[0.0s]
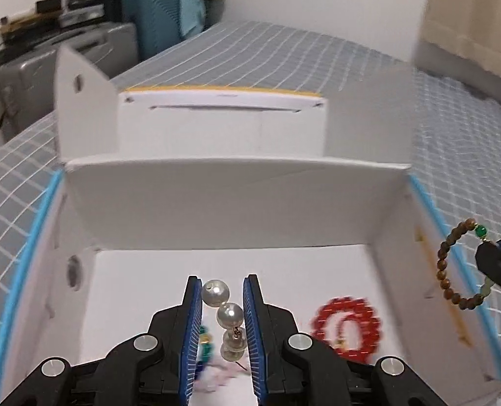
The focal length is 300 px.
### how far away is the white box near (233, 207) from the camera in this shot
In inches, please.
Depth: 11.2 inches.

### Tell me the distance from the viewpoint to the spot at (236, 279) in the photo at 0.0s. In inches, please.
Around 11.9 inches.

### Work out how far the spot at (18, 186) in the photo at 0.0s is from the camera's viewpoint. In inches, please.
I'd say 13.8 inches.

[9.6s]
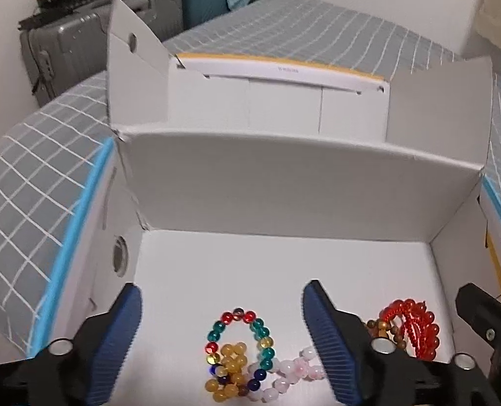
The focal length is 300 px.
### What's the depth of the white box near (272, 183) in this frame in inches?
It's about 9.7 inches away.

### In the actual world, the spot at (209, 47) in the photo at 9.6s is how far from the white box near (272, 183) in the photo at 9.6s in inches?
Straight line: 23.3 inches.

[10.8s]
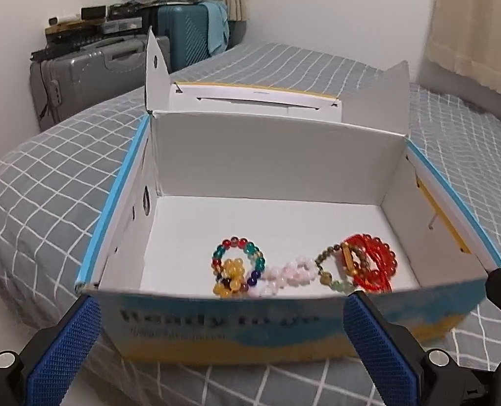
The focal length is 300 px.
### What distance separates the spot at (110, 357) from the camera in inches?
10.7 inches or so.

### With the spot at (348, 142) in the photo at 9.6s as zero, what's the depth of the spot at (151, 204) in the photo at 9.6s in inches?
Around 1.8 inches deeper.

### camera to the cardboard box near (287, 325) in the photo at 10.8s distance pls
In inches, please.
I'd estimate 7.2 inches.

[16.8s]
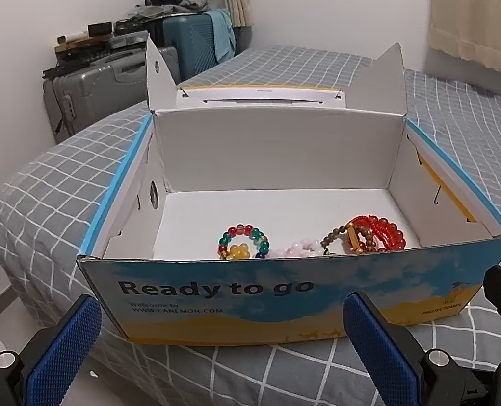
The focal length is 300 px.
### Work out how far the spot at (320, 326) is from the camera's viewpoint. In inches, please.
Roughly 8.8 inches.

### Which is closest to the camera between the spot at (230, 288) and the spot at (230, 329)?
The spot at (230, 288) is nearer.

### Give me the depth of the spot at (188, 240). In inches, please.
Roughly 13.2 inches from the viewpoint.

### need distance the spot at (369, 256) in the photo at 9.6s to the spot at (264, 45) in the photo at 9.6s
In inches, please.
Estimated: 25.2 inches.

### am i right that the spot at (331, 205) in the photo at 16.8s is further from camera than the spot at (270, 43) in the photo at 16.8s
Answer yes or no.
no

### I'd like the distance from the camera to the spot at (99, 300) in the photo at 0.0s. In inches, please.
Depth: 10.3 inches.

